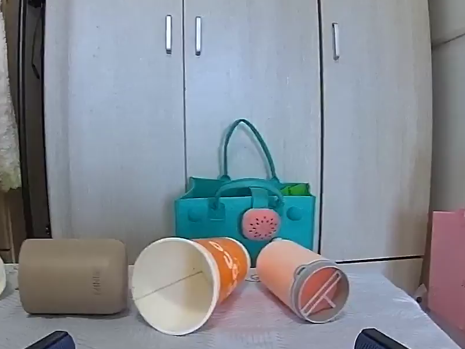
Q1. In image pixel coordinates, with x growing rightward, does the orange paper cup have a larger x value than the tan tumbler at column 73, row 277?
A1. Yes.

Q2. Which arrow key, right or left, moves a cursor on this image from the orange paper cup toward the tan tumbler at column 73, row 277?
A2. Left.

